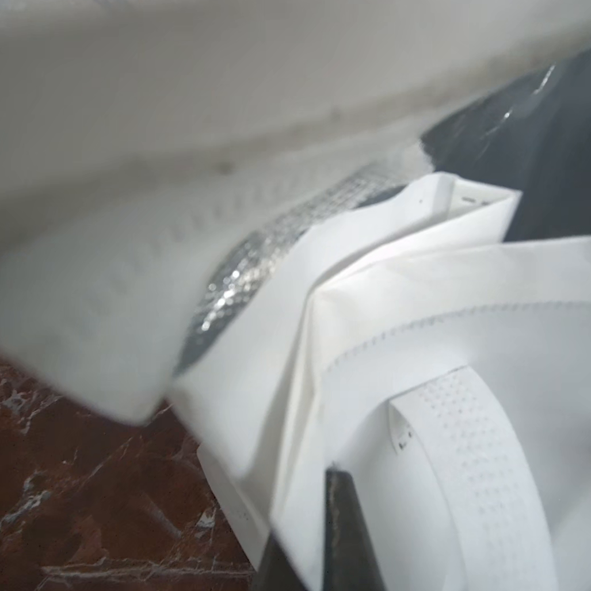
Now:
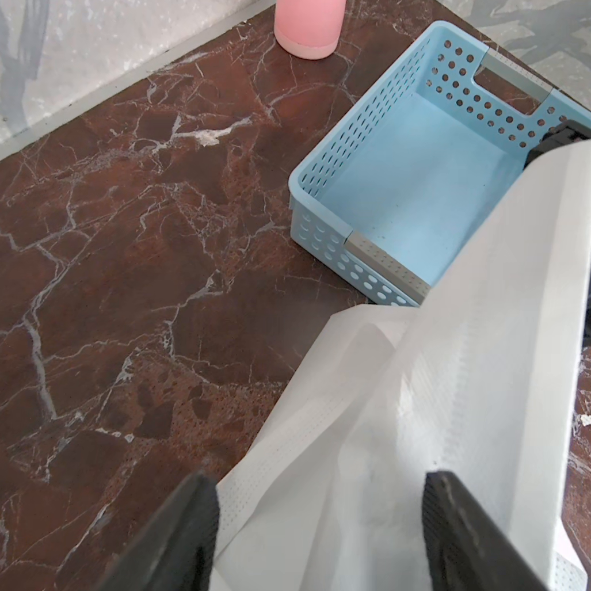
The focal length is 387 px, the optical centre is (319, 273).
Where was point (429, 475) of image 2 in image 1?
moved
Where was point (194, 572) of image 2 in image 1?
on the gripper
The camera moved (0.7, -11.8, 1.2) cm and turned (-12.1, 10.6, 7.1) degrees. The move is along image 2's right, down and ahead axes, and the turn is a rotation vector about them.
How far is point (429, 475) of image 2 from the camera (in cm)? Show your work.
Match in image 1: it moved, so can't triangulate
Depth ≈ 9.1 cm
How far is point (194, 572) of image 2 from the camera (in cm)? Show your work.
Match in image 1: it moves with the camera, so can't triangulate
Depth ≈ 8.3 cm
